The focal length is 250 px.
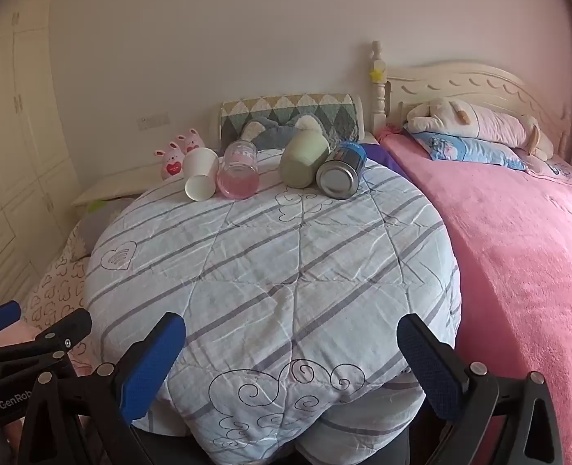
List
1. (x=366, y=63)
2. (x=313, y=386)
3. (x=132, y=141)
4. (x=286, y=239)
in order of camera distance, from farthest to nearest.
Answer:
(x=132, y=141)
(x=366, y=63)
(x=286, y=239)
(x=313, y=386)

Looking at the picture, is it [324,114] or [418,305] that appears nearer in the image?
[418,305]

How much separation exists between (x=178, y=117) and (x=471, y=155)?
1620 millimetres

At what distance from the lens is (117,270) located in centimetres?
28.5

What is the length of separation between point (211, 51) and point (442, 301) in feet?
4.97

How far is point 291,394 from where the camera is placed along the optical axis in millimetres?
169

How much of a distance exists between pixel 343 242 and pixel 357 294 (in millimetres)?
81

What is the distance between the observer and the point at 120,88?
3.975 feet

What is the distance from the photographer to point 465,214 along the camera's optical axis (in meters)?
0.59

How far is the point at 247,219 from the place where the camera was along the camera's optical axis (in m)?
0.36

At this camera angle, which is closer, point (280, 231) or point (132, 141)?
point (280, 231)

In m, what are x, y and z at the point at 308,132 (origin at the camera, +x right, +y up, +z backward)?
(0.042, 0.188, -0.449)

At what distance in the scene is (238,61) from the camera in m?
1.14

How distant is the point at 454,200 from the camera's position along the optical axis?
0.65 metres

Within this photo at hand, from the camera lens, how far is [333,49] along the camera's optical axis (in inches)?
41.88

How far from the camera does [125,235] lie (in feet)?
1.15

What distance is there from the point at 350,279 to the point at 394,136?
3.931 ft

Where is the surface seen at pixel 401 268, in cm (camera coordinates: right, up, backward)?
(12.2, -3.7, -24.7)

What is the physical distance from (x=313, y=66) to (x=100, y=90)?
1.44 metres

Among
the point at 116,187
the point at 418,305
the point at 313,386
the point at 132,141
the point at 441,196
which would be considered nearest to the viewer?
the point at 313,386

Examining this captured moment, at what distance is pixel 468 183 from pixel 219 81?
1319 millimetres

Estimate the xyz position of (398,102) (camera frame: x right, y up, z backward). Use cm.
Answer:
(61.0, 71.7, -115.6)

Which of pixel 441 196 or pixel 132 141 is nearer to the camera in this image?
pixel 441 196
